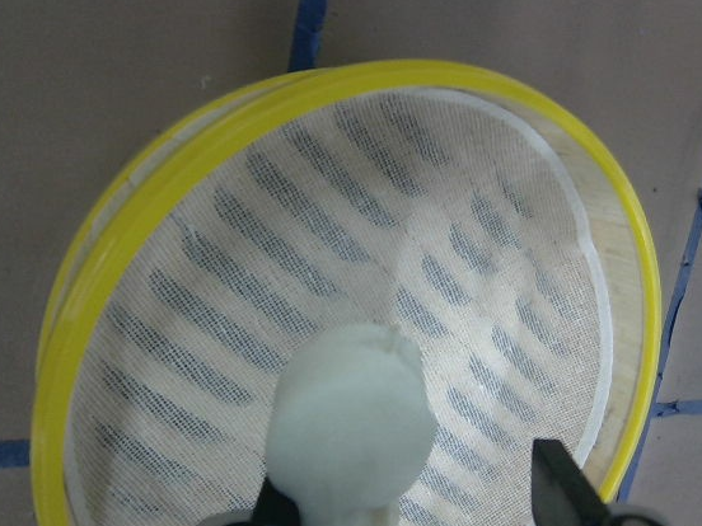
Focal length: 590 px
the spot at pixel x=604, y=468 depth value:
9.9 inches
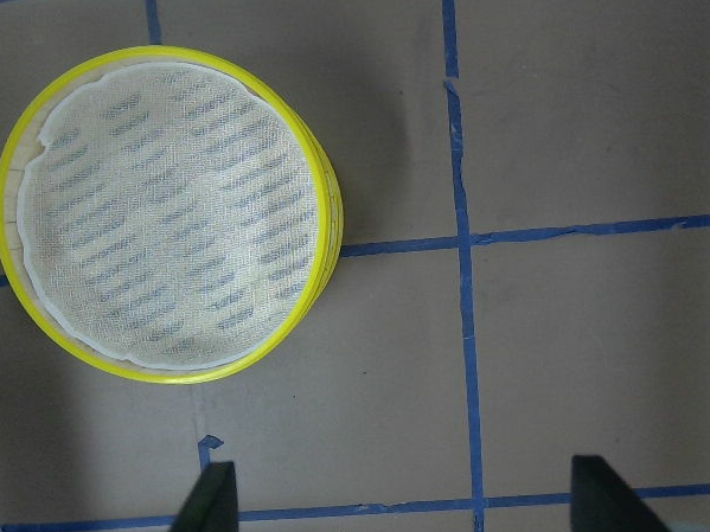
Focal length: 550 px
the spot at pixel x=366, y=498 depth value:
19.8 inches
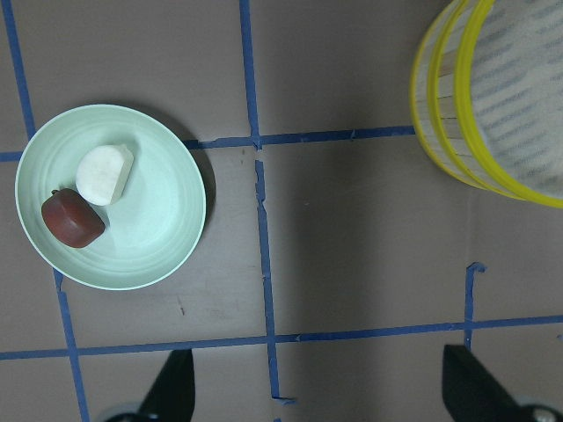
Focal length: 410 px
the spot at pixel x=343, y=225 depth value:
18.5 inches
